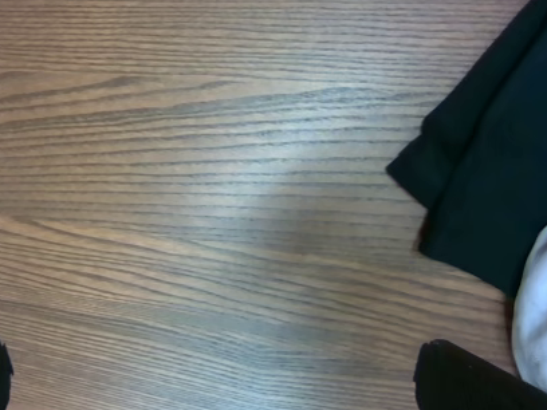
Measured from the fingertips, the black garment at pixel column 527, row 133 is 10.4 inches away.
